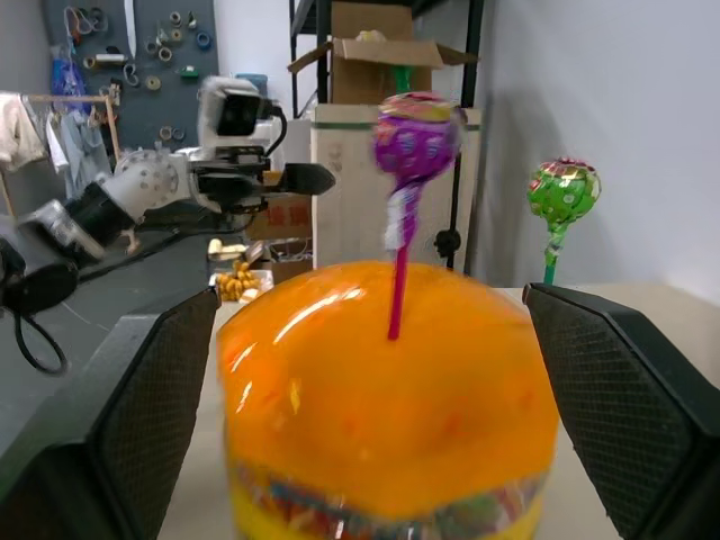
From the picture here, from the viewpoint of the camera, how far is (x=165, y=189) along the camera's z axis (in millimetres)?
408

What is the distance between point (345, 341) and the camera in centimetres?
15.3

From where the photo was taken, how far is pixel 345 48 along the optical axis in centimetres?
95.0

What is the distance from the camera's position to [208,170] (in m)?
0.41

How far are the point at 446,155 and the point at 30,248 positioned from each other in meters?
0.38

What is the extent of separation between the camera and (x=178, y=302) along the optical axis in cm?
8.6

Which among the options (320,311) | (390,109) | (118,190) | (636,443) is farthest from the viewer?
(118,190)

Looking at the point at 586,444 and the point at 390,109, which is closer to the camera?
the point at 586,444

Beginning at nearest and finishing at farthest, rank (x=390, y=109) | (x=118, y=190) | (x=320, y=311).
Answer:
(x=390, y=109)
(x=320, y=311)
(x=118, y=190)

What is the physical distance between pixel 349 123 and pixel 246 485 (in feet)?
3.19

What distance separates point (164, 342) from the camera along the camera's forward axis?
7.4cm

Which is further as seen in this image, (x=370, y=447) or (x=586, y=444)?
(x=370, y=447)

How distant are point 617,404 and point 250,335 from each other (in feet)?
0.45

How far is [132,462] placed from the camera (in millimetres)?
63

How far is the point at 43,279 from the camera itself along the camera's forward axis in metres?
0.37

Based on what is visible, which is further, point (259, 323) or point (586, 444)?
point (259, 323)

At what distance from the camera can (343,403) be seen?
140mm

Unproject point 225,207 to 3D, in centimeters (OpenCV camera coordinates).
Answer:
(-12.0, -5.9, 41.7)

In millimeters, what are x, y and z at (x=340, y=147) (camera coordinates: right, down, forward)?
(-31, -291, 1054)

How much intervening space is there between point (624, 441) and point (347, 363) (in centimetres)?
9.1

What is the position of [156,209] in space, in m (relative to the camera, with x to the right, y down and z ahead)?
(-0.190, -0.058, 0.427)

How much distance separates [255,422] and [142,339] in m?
0.09

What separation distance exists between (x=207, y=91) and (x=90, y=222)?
0.16m
